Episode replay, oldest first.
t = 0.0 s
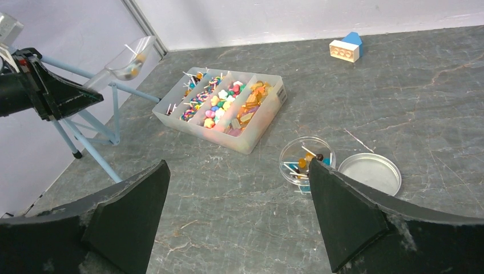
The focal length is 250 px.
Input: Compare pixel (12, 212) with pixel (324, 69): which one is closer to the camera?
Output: Pixel (324, 69)
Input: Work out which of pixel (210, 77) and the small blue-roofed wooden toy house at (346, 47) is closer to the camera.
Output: The small blue-roofed wooden toy house at (346, 47)
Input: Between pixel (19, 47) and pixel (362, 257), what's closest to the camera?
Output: Pixel (362, 257)
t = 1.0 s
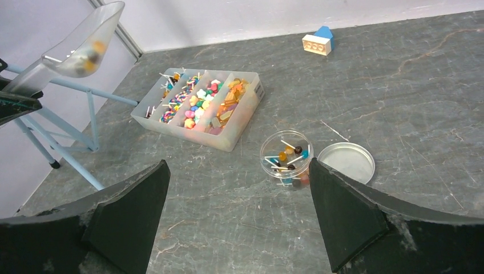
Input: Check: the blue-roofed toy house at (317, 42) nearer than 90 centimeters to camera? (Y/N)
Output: Y
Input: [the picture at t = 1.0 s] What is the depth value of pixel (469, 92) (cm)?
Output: 38.9 centimeters
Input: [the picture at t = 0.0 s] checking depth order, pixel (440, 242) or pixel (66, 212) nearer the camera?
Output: Pixel (440, 242)
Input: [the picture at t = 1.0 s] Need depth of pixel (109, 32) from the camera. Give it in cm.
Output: 30.2 centimeters
